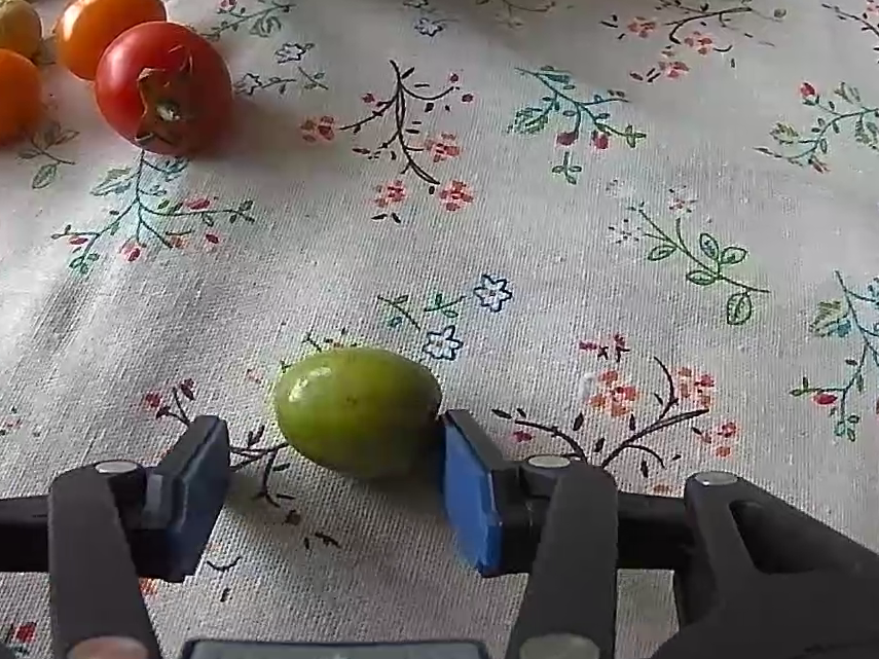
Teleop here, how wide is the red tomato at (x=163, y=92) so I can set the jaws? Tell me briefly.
About 4.0 cm.

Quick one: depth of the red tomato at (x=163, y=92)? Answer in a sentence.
It's about 19.2 cm away.

